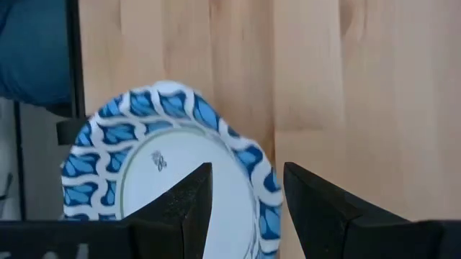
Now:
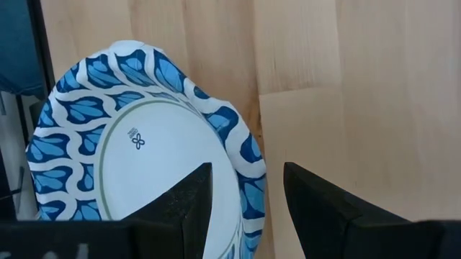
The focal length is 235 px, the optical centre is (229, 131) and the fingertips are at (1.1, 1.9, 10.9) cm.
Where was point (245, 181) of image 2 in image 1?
[266, 207]
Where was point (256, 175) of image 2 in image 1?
[275, 203]
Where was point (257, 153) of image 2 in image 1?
[277, 185]
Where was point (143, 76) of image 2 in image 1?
[180, 112]
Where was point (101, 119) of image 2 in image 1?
[130, 142]
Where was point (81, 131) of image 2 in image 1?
[112, 151]
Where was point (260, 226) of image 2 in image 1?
[276, 246]
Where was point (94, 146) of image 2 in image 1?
[119, 165]
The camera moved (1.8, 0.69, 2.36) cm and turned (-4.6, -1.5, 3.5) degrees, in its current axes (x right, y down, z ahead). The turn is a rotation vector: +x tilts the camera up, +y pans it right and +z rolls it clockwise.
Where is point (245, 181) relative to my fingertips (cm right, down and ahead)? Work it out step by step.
Same point in image 1: (266, 207)
Lens distortion: small
Without the rotation = (266, 207) rotated by (4.6, 1.5, -3.5) degrees = (275, 184)
Shift in x = 275 - 245 = 30 px
Pixels from centre = 275 - 229 = 46 px
Depth = (focal length * move right - pixels from centre * move ahead) / shift = (235 * 1.8 - 46 * 2.36) / 30 = (423 - 108.56) / 30 = 314.44 / 30 = 10.5 cm
Right of the camera = (x - centre x) * depth / focal length = (245 - 229) * 10.5 / 235 = 0.7 cm
Down from the camera = (y - centre y) * depth / focal length = (181 - 131) * 10.5 / 235 = 2.2 cm
From the fingertips = (right, down, depth) - fingertips = (0.7, 2.2, 10.5) - (1.1, 1.9, 10.9) = (-0.4, 0.3, -0.4) cm
Between the fingers? yes
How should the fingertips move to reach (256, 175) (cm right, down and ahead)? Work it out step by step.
Same point in image 1: (275, 203)
Lens distortion: small
Without the rotation = (275, 203) rotated by (4.6, 1.5, -3.5) degrees = (284, 180)
Shift in x = 284 - 256 = 28 px
Pixels from centre = 284 - 229 = 55 px
Depth = (focal length * move right - pixels from centre * move ahead) / shift = (235 * 1.8 - 55 * 2.36) / 28 = (423 - 129.8) / 28 = 293.2 / 28 = 10.5 cm
Right of the camera = (x - centre x) * depth / focal length = (256 - 229) * 10.5 / 235 = 1.2 cm
Down from the camera = (y - centre y) * depth / focal length = (175 - 131) * 10.5 / 235 = 2.0 cm
From the fingertips = (right, down, depth) - fingertips = (1.2, 2.0, 10.5) - (1.1, 1.9, 10.9) = (0.1, 0.1, -0.4) cm
Between the fingers? yes
